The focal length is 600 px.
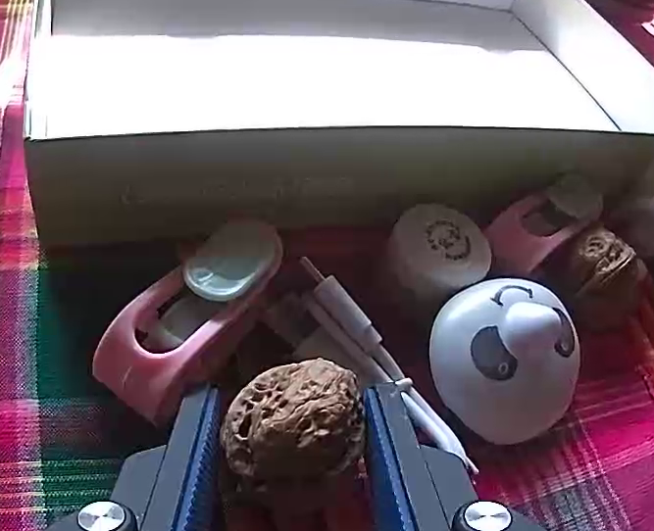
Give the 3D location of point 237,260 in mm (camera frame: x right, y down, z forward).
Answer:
(-19, -1, 129)

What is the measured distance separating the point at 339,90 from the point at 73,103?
9.4 cm

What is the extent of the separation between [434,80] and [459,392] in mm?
144

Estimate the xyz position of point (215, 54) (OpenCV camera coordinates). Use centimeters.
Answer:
(-4.1, -7.8, 21.0)

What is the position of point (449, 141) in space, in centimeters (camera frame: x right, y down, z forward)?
(3.3, -3.2, 15.5)

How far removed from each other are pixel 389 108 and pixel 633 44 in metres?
0.24

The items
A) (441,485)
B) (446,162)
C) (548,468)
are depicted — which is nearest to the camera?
(441,485)

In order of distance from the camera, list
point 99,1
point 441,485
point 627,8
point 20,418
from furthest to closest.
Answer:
point 627,8 > point 99,1 > point 20,418 > point 441,485

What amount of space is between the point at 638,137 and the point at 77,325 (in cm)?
18.0

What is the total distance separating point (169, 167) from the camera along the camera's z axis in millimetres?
133

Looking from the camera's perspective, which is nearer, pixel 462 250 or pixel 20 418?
pixel 20 418

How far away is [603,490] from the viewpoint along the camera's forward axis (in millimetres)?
137

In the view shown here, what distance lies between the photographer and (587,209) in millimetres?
171

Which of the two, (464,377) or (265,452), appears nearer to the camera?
(265,452)

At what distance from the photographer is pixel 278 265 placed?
0.13 meters

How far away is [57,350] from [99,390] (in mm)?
14

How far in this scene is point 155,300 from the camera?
0.393 feet

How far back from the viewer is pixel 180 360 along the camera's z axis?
112 mm

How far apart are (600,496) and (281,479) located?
87 mm

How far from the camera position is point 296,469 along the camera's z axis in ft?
0.34

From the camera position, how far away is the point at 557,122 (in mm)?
238

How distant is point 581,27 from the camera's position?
0.26 meters

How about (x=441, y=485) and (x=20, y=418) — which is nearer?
(x=441, y=485)
